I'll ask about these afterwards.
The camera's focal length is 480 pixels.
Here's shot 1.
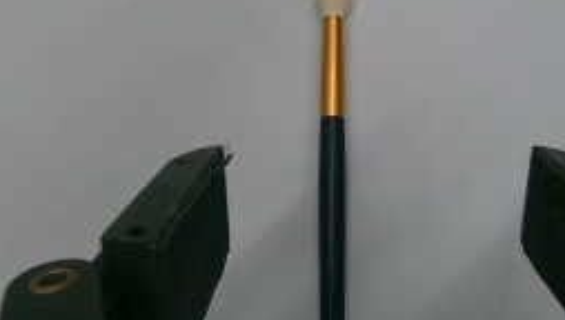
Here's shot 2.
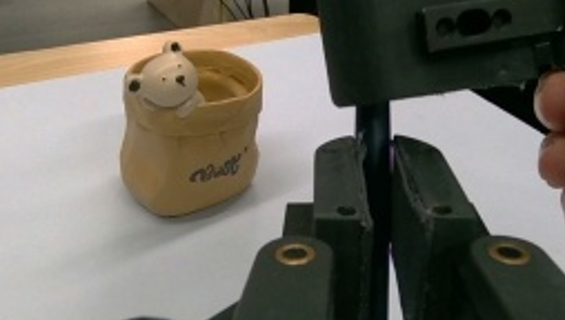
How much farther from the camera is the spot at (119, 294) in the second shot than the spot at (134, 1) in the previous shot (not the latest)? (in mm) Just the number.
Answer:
77
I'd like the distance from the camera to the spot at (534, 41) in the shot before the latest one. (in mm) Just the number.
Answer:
151
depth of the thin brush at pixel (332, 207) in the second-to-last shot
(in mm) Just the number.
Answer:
141
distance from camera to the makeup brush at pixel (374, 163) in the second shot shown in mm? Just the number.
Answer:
87
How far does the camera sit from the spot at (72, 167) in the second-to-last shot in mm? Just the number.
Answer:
159
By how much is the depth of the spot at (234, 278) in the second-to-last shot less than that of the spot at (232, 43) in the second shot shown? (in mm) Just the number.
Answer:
392
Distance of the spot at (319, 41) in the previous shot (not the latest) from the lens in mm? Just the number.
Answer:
161
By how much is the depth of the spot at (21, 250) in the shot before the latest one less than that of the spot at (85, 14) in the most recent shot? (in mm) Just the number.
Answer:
1755
